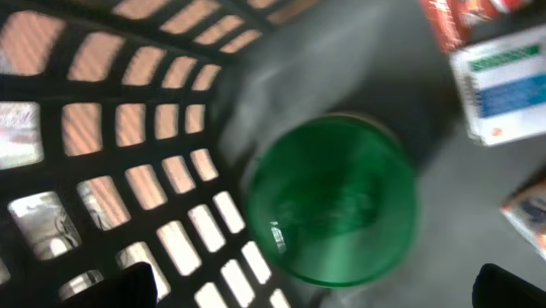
Consider two statements: the red-brown snack packet located at (460, 4) is to the right of the green-lidded jar, and the red-brown snack packet located at (460, 4) is to the left of the green-lidded jar. Which statement fails, the second claim or the first claim? Answer in JSON. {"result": "the second claim"}
Which way should a virtual pan shift the view, right or left, so that the red-brown snack packet located at (460, 4) drifts toward the centre? Answer in JSON. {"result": "right"}
